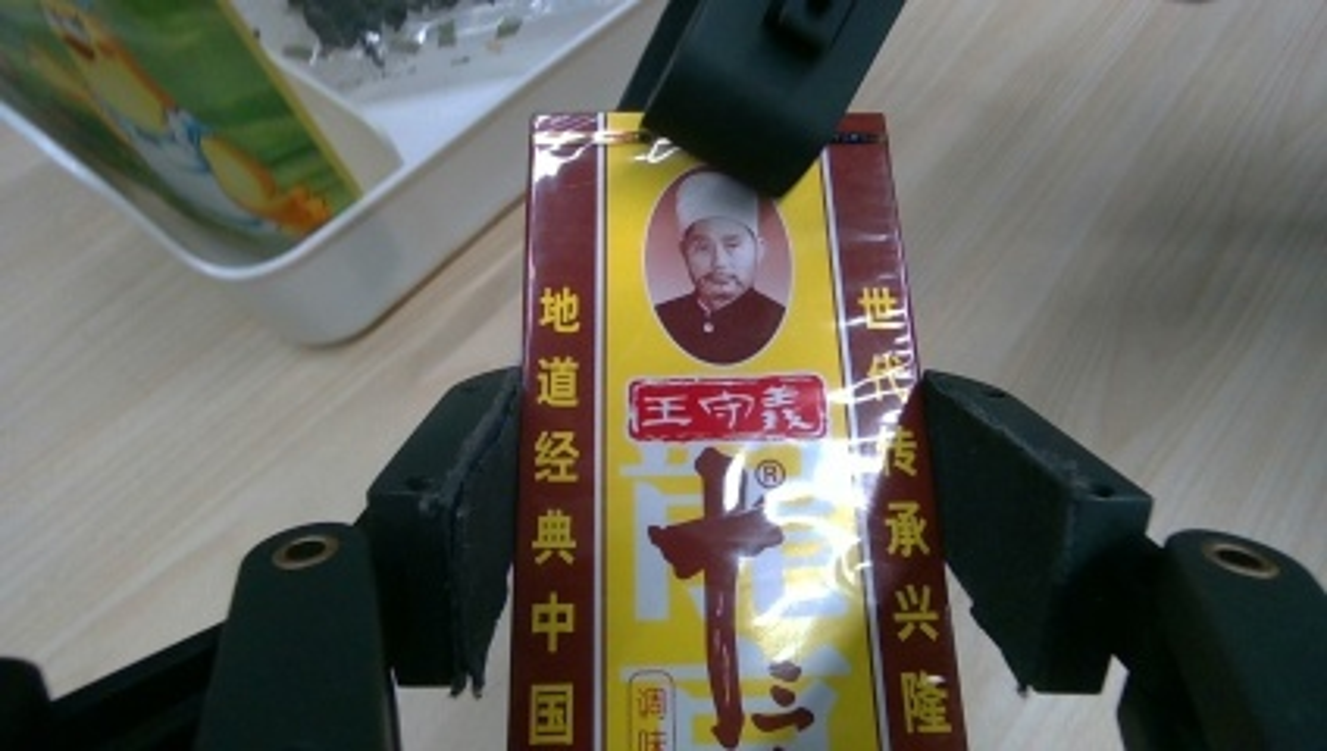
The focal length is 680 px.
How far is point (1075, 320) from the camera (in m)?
0.220
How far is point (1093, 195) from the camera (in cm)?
24.4
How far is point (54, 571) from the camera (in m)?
0.197
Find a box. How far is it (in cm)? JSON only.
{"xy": [455, 151], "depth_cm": 20.7}
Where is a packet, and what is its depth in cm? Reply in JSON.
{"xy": [730, 602], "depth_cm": 7.7}
